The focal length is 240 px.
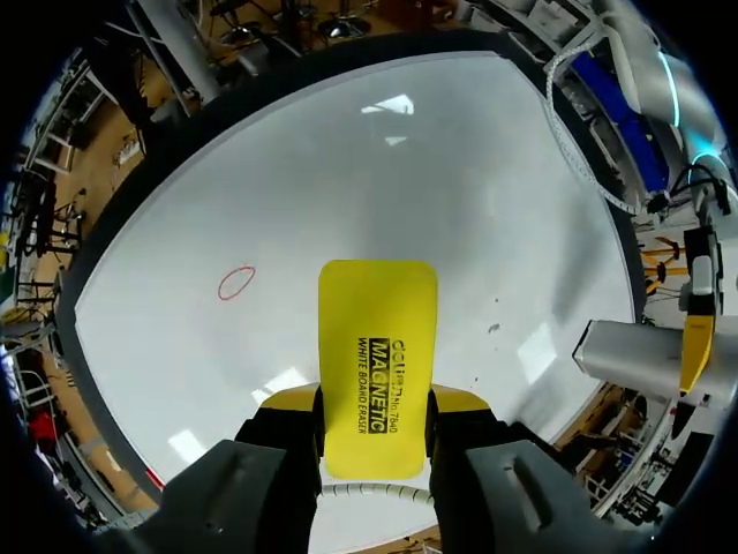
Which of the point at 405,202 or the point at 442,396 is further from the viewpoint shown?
the point at 405,202

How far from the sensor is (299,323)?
0.203 metres

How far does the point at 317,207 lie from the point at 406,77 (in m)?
0.200

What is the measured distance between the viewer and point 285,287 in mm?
202

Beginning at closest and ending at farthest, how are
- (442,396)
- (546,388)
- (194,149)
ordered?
(442,396)
(194,149)
(546,388)

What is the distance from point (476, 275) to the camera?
22.0 cm

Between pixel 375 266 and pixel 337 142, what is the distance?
0.588 feet

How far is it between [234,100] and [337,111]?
0.136m

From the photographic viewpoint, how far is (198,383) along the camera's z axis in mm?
191

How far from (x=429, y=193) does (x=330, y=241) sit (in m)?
0.103

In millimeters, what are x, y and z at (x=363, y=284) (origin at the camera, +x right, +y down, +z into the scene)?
(-4, 1, 89)

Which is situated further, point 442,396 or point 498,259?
point 498,259

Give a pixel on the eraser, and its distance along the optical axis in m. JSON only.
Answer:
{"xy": [378, 369], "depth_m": 0.087}

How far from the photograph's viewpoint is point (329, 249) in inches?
8.12

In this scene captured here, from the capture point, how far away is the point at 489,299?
0.222 m

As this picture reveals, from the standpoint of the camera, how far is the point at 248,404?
197 millimetres

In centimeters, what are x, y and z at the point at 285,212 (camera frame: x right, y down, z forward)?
(-8.1, -6.2, 20.2)

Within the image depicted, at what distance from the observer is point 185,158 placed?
188 millimetres
